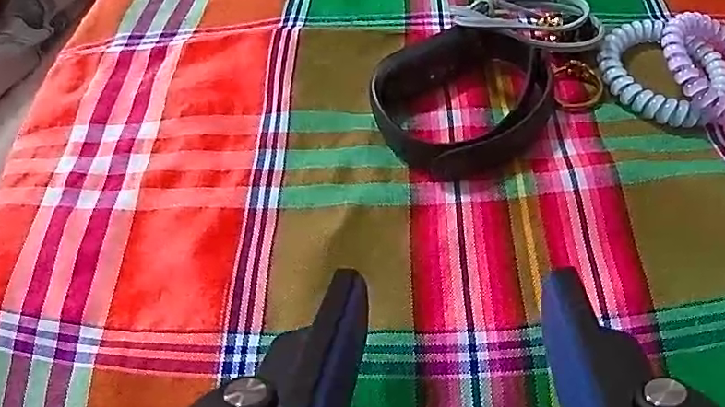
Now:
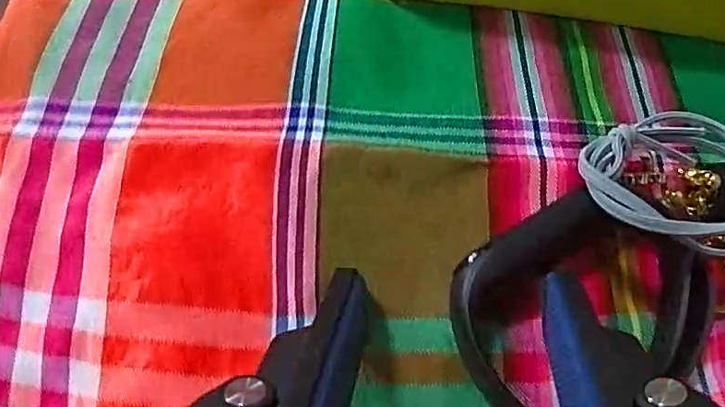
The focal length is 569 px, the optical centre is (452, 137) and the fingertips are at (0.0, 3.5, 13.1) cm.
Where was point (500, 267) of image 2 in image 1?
[399, 63]
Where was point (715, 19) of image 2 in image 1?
out of view
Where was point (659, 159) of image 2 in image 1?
[518, 14]
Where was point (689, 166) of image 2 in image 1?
[541, 17]
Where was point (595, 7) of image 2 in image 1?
out of view
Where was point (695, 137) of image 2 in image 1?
[549, 2]
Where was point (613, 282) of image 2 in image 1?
[491, 92]
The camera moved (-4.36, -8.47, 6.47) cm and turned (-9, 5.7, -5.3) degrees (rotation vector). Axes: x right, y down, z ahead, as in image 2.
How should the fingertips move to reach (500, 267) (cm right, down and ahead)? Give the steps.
In image 1: (399, 63)
Lens distortion: small
Without the rotation = (399, 63) rotated by (9, -5.7, 5.3) degrees = (350, -40)
Disparity in y = -40 − 267 = -307 px
Pixels from centre = -40 − 137 = -177 px
Depth = (focal length × move down − pixels from centre × move ahead) / disparity = (569 × (-8.47) − (-177) × 6.47) / (-307) = (-4819.43 − (-1145.19)) / (-307) = -3674.24 / (-307) = 12.0 cm
Right of the camera = (x − centre x) × depth / focal length = (500 − 452) × 12.0 / 569 = 1.0 cm
Down from the camera = (y − centre y) × depth / focal length = (267 − 137) × 12.0 / 569 = 2.7 cm
Offset = (right, down, depth) − fingertips = (1.0, 2.7, 12.0) − (0.0, 3.5, 13.1) = (1.0, -0.8, -1.1) cm
Between the fingers? yes
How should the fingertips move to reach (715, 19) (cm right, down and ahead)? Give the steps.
In image 1: out of view, so can't triangulate
Depth ≈ 17.6 cm
Right of the camera ≈ 9.0 cm
Down from the camera ≈ -4.0 cm
Offset = (right, down, depth) − fingertips = (9.0, -4.0, 17.6) − (0.0, 3.5, 13.1) = (9.0, -7.5, 4.5) cm
Between the fingers? no
